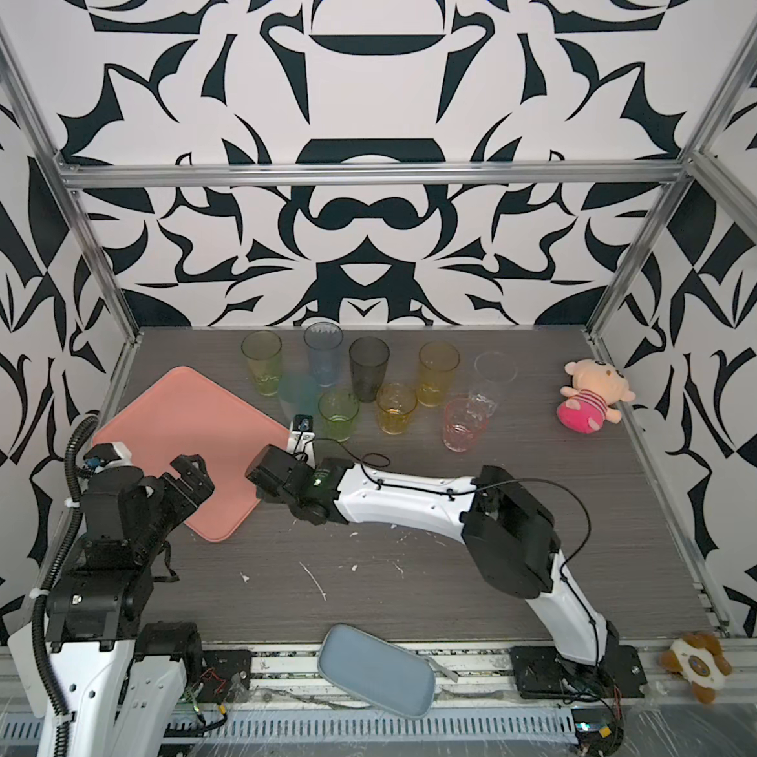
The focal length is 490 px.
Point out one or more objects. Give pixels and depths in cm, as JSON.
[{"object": "tall blue glass", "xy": [323, 339], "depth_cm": 106.6}, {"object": "tall yellow-green glass", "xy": [261, 348], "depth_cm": 101.5}, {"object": "tall dark grey glass", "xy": [369, 356], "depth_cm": 102.2}, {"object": "short yellow glass", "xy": [394, 401], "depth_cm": 104.9}, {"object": "short pink glass", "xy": [465, 417], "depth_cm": 103.1}, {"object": "tall clear glass", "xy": [494, 370], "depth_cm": 98.3}]
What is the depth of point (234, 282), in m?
1.178
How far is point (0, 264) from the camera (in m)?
0.819
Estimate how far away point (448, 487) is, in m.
0.560
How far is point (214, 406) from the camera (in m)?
1.102
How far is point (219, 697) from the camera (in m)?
0.728
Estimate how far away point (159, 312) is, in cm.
124.3
